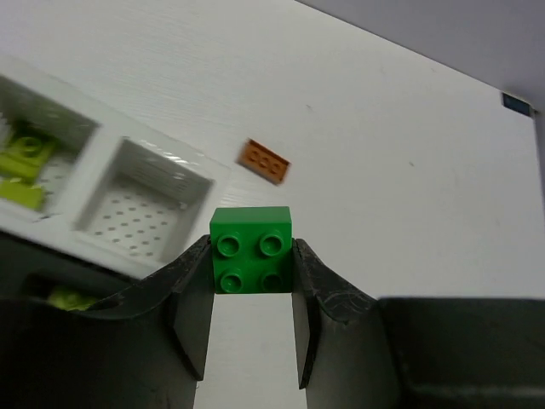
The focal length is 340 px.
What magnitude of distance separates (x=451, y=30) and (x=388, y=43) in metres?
0.099

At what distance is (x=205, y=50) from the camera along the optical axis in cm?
42.8

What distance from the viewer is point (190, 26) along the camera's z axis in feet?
1.394

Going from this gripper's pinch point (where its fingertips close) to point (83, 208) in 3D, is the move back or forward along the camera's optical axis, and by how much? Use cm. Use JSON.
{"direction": "forward", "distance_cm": 7.7}

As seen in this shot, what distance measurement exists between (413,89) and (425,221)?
0.233 m

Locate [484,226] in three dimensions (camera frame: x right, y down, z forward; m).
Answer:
(0.404, 0.034, 0.611)

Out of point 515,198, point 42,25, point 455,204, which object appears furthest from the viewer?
point 515,198

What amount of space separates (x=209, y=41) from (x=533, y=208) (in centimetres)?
71.3

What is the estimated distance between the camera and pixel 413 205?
21.32 inches

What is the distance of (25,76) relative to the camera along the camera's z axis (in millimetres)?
225

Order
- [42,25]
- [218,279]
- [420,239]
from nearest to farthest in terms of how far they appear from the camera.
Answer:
[218,279]
[42,25]
[420,239]

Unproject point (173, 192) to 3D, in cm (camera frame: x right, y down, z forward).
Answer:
(-9.3, -1.6, 33.7)

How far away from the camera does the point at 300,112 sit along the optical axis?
0.475 meters

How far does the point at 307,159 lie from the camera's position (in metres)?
0.469

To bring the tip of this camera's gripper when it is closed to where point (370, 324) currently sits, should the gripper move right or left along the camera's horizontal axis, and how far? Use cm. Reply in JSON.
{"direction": "right", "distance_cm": 1.8}

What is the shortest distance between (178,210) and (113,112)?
13.6 centimetres

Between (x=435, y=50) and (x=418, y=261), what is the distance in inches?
15.03

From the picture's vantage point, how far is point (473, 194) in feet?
2.004

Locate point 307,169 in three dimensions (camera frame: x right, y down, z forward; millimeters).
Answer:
(58, -52, 466)

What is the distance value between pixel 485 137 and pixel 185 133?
59.2 cm

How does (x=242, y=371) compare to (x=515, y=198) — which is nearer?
(x=242, y=371)

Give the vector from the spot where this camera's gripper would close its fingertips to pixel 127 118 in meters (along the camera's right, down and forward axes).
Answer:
(-0.099, -0.083, 0.099)

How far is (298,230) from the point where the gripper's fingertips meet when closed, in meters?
0.300

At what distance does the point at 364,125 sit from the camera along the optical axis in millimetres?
523

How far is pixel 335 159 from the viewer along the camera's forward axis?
48.8cm

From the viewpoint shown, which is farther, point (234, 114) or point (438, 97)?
point (438, 97)

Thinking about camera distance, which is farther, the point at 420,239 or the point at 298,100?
the point at 420,239
